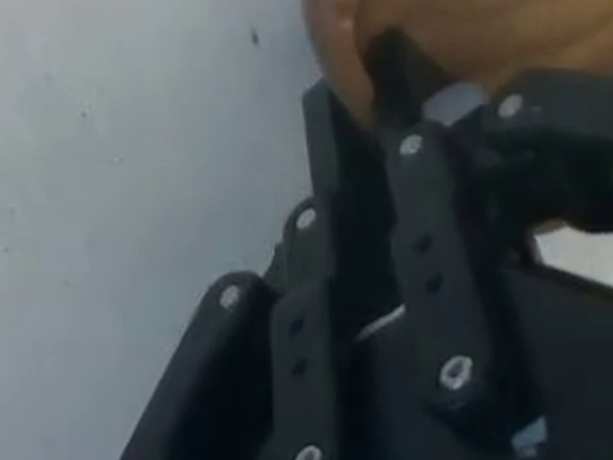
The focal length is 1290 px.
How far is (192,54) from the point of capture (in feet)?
1.114

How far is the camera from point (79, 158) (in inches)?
14.18

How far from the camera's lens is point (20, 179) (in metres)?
0.366

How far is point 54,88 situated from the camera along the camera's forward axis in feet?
1.146

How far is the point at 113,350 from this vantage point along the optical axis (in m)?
0.395

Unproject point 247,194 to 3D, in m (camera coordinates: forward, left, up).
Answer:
(0.360, 0.016, 0.010)

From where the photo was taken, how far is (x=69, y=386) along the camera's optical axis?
15.94 inches

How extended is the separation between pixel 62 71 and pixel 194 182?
0.047m

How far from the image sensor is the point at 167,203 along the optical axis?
365 millimetres

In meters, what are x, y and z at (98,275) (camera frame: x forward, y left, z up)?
(0.381, 0.062, -0.013)

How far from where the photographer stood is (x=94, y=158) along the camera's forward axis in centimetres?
35.9

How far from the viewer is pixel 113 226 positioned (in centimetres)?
37.1

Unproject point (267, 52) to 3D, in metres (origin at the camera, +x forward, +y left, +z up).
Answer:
(0.337, 0.010, 0.046)
